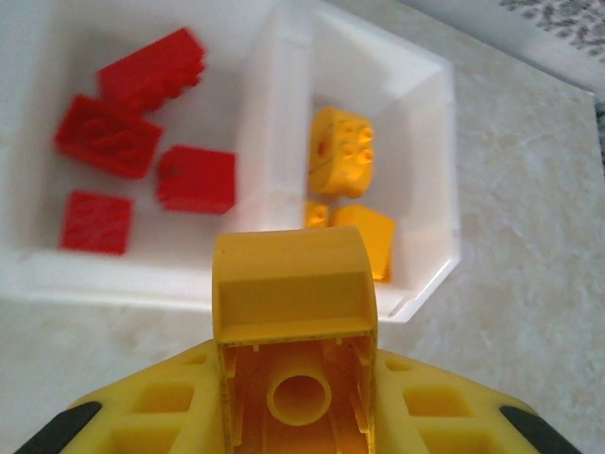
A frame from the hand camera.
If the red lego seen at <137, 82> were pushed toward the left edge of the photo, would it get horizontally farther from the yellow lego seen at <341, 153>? Yes.
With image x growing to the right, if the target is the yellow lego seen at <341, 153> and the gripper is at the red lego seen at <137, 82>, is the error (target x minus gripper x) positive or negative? Positive.
